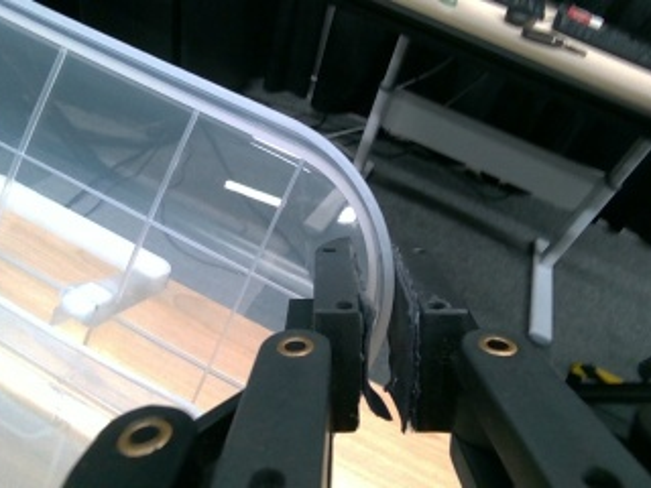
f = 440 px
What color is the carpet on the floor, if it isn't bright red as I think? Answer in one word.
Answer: Gray
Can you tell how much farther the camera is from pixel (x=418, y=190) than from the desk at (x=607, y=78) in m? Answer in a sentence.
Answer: The distance from the camera to pixel (x=418, y=190) exceeds that to the desk at (x=607, y=78) by 0.9 metres.
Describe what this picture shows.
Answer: A black robot gripper holds the rim of a clear plastic container over a light wooden surface, with another table and a carpeted floor in the background.
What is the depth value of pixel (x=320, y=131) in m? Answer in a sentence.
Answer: From where the picture was taken, pixel (x=320, y=131) is about 1.9 metres away.
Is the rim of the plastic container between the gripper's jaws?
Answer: Yes, it's between them.
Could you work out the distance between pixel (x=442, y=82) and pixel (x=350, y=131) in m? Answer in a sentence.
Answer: Going straight from pixel (x=442, y=82) to pixel (x=350, y=131) covers 0.4 metres.
